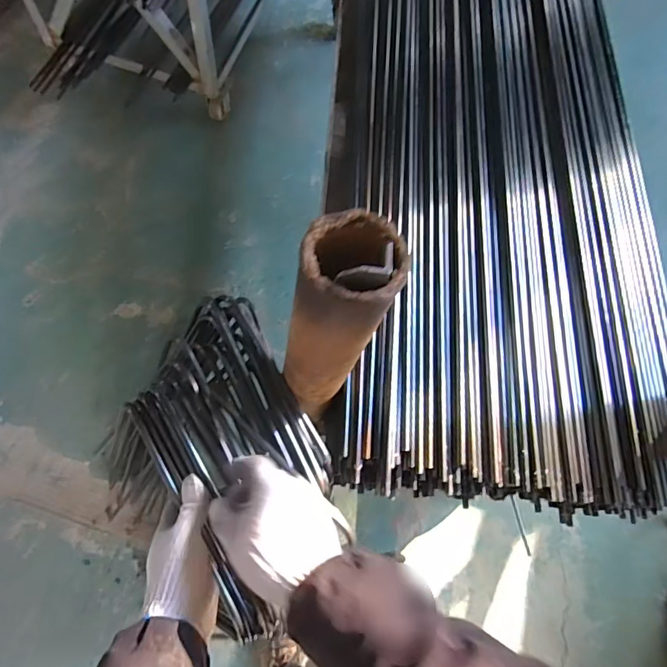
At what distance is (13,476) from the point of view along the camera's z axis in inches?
47.40

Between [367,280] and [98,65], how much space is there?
171.5cm

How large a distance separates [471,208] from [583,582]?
3.801 ft

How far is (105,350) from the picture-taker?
4.440ft

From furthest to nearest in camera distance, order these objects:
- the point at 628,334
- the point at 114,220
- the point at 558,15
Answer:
the point at 114,220, the point at 558,15, the point at 628,334

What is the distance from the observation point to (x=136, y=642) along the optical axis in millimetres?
380

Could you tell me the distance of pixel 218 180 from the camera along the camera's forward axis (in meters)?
1.623

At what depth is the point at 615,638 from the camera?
1.280 meters

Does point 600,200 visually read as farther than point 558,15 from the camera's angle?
No

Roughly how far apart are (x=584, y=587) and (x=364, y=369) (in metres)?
1.147

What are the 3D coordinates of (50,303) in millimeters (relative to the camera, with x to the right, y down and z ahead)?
(-863, -92, 1396)

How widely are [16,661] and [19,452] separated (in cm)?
48.6

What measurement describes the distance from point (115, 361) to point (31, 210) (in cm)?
63.1

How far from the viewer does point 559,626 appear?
1.260 m

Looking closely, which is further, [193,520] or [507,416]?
[507,416]

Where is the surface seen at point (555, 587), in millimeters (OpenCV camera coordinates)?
(620, 710, 1280)

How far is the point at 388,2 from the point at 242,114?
91.1 cm

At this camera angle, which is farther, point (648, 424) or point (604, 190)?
point (604, 190)

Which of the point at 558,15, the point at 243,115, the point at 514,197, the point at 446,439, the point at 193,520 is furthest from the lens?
the point at 243,115

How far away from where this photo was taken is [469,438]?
623mm

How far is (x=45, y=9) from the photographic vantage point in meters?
1.490

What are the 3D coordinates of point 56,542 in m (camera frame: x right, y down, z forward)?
(-0.705, 0.534, 1.166)

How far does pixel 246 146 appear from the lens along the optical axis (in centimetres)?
169.1
